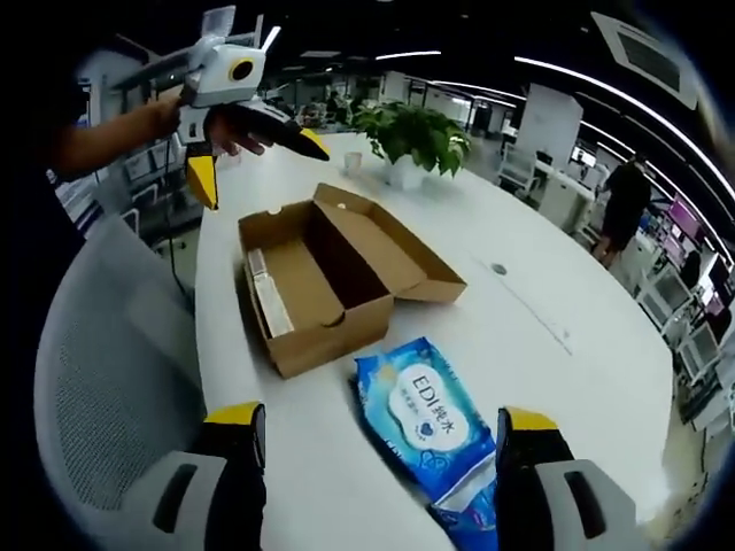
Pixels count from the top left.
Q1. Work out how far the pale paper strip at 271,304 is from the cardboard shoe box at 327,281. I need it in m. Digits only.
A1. 0.138

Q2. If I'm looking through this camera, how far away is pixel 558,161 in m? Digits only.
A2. 3.444

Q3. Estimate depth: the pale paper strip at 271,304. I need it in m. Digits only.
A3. 0.285

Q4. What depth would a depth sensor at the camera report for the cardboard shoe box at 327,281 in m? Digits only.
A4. 0.410

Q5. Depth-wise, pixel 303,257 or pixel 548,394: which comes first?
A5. pixel 548,394

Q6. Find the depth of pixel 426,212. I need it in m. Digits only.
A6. 0.646

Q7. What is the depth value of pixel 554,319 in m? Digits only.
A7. 0.411

